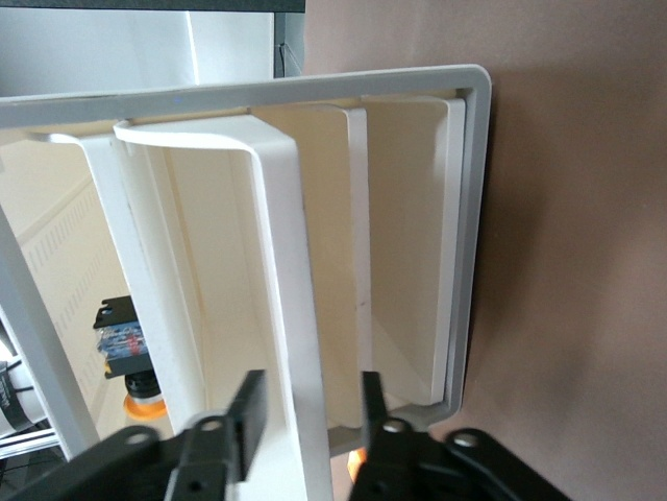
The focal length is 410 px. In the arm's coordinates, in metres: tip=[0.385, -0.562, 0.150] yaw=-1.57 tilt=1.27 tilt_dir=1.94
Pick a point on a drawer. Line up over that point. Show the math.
Drawer: pixel (287, 262)
Going straight down, the gripper lands at: (598, 328)
Gap right in the image: about 0.006 m (measured in the arm's xy plane; from this camera angle, the point appears left of the landing spot)
Gap up in the image: about 0.069 m
Image right, in the arm's axes = (cos(yaw), sin(yaw)) = (cos(-1.57), sin(-1.57)) = (0.001, -1.000)
Image up, in the arm's axes = (-sin(yaw), cos(yaw)) = (1.000, 0.001)
Move = gap right * image right + gap up * image up = 0.006 * (0.001, -1.000) + 0.069 * (1.000, 0.001) = (0.069, -0.006) m
New position = tip + move = (0.385, -0.562) + (0.069, -0.006) = (0.454, -0.568) m
Distance to move = sqrt(0.069^2 + (-0.006)^2) = 0.069 m
Already lined up (within 0.02 m)? 0.069 >= 0.02, so no
